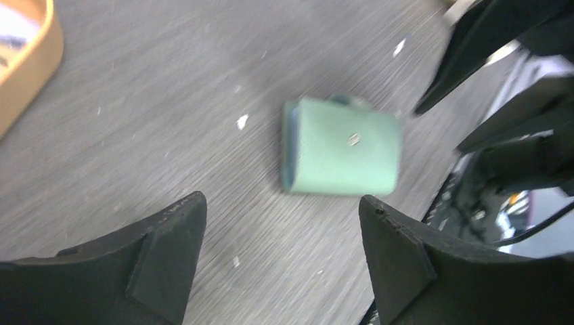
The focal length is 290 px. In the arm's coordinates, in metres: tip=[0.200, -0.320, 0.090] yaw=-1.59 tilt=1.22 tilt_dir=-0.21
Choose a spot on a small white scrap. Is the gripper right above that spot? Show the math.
Small white scrap: at (241, 121)
Going straight down, the gripper lands at: (234, 215)
Error right in the image ~ 0.001 m
Error up in the image ~ 0.074 m
Image right, in the arm's axes = (cos(yaw), sin(yaw)) = (cos(-1.59), sin(-1.59)) = (-0.019, -1.000)
Image up, in the arm's axes = (-sin(yaw), cos(yaw)) = (1.000, -0.019)
Move = error right * image right + error up * image up = 0.001 * (-0.019, -1.000) + 0.074 * (1.000, -0.019) = (0.074, -0.002) m
New position = tip + move = (0.200, -0.320) + (0.074, -0.002) = (0.274, -0.322) m
Distance to move = sqrt(0.074**2 + (-0.002)**2) = 0.074 m
Lined up (within 0.02 m)? 0.074 >= 0.02, so no
